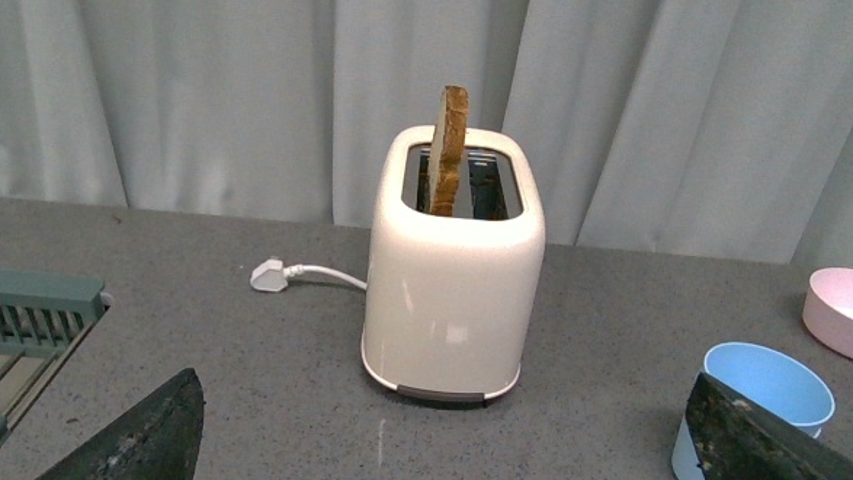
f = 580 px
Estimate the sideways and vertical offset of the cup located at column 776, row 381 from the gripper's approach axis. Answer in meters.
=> 0.274 right, then 0.203 down
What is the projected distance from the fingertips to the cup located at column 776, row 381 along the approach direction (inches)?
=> 9.7
